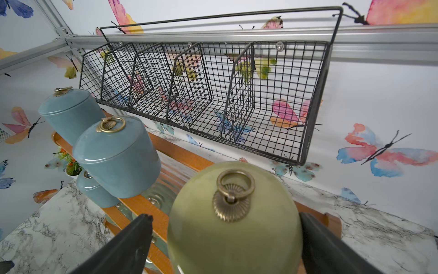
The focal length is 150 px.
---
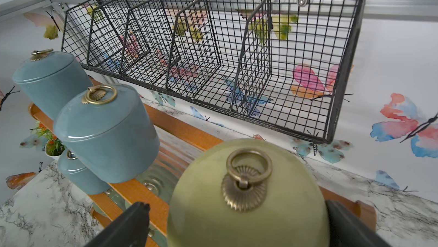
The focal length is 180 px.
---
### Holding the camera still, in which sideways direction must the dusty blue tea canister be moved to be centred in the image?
right

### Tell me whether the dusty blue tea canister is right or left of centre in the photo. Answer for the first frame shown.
left

